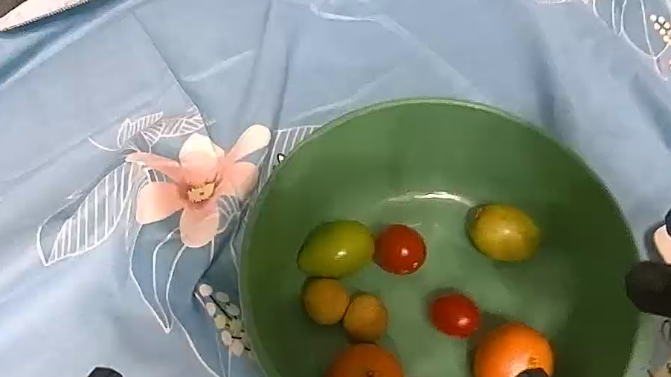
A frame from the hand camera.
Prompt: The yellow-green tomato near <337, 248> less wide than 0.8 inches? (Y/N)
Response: N

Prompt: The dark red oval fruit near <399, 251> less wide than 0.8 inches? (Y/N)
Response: N

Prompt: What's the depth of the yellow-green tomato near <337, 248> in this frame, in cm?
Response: Around 26.3 centimeters

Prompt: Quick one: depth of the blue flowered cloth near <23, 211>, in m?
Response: Around 0.303 meters

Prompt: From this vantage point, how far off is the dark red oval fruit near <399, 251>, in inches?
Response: Around 10.5 inches

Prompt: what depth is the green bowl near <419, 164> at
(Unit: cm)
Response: Around 27.9 centimeters

